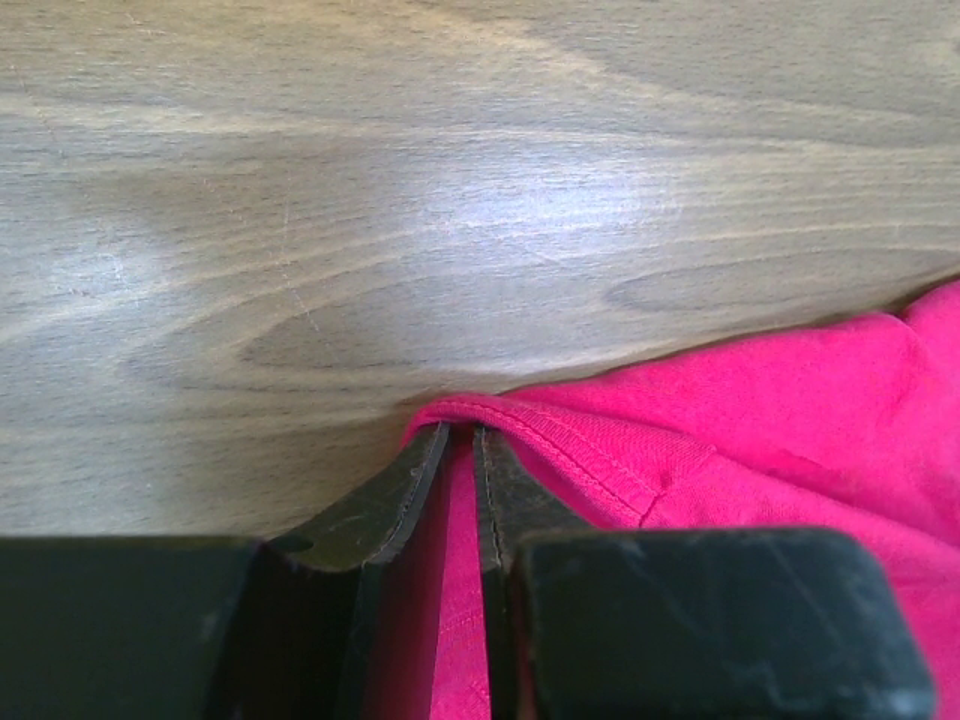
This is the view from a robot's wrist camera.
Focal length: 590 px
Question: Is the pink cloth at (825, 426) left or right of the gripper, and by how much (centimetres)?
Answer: Right by 11.6 cm

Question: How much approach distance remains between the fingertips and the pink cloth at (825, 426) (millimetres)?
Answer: About 22 mm

